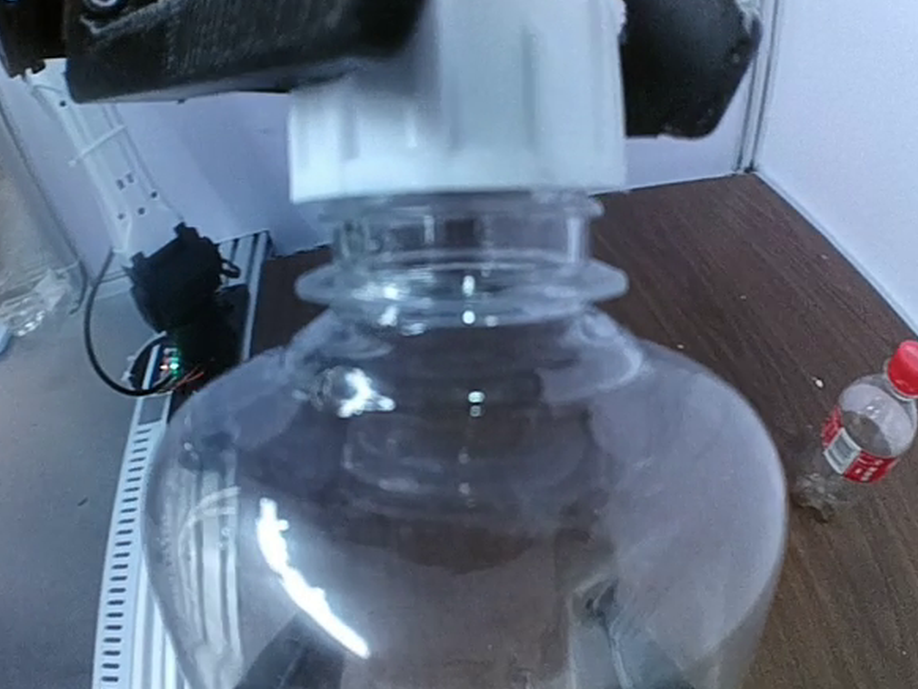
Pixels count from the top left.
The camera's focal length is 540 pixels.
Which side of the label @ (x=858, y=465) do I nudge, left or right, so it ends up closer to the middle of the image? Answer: right
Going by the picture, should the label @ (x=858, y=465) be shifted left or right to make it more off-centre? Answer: right
